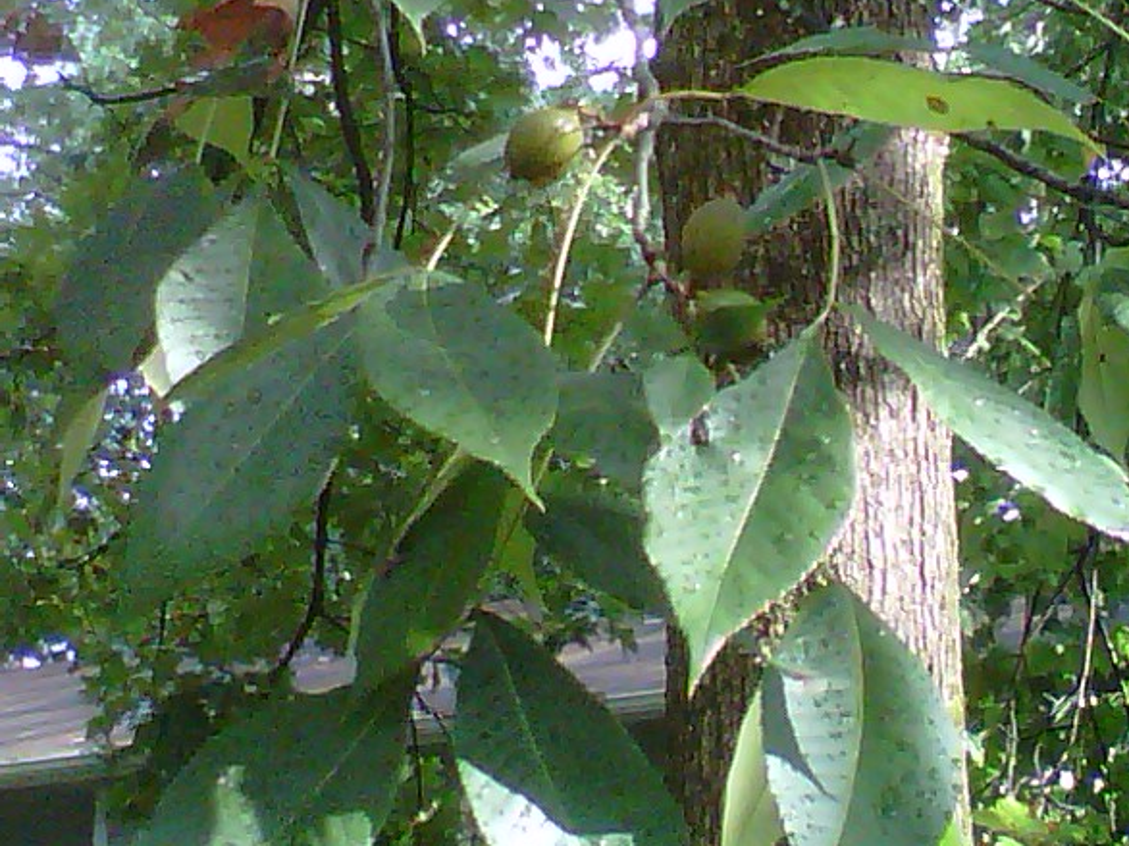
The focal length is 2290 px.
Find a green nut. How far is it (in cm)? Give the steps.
Pixel: (713, 239)
Opposite edges: (698, 284), (729, 197)
Apparent size = sqrt((729 - 698)^2 + (284 - 197)^2) = 92 px
Real size ≈ 3.6 cm
Depth = focal length * real size / apparent size = 2290 * 3.6 / 92 = 89.6 cm
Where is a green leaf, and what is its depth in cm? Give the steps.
Pixel: (906, 95)
Opposite edges: (740, 87), (1095, 145)
Apparent size = sqrt((1095 - 740)^2 + (145 - 87)^2) = 360 px
Real size ≈ 12.6 cm
Depth = focal length * real size / apparent size = 2290 * 12.6 / 360 = 80.2 cm
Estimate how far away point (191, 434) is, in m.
0.81
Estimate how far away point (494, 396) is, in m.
0.75
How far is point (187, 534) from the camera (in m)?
0.80
